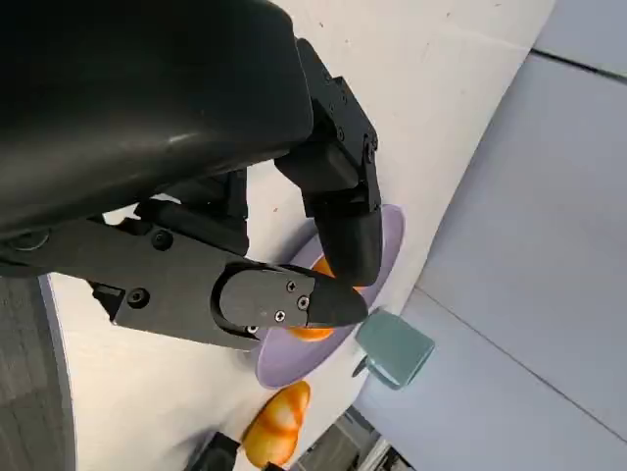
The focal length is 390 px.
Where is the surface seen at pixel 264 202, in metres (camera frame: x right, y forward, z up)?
(-0.035, 0.247, 0.022)

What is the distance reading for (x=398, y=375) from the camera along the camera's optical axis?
1.781 ft

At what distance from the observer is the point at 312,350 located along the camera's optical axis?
421 mm

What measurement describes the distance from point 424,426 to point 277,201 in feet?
2.29

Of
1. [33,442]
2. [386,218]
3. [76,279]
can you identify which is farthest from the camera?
[33,442]

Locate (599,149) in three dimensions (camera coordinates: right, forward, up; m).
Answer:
(0.335, 0.457, 0.105)

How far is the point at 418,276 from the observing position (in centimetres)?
69.6

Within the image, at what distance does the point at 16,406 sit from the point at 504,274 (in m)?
1.42

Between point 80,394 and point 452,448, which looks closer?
point 80,394

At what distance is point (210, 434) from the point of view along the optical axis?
1.226 ft

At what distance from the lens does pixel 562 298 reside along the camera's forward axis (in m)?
0.53

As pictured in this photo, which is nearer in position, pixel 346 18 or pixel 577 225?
pixel 346 18

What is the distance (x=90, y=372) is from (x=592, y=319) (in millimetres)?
570

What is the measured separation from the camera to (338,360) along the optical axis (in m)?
0.60

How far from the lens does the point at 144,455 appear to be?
29.9 cm

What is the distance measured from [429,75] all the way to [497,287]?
382mm

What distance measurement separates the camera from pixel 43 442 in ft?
4.34

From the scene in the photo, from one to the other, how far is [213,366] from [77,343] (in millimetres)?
132

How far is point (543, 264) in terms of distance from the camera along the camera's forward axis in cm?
53.4

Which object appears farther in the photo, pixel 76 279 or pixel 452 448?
pixel 452 448

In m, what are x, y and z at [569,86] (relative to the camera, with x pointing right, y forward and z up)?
(0.305, 0.465, 0.184)

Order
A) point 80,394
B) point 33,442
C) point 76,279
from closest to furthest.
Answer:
point 76,279, point 80,394, point 33,442

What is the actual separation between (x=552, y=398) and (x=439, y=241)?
0.29 meters
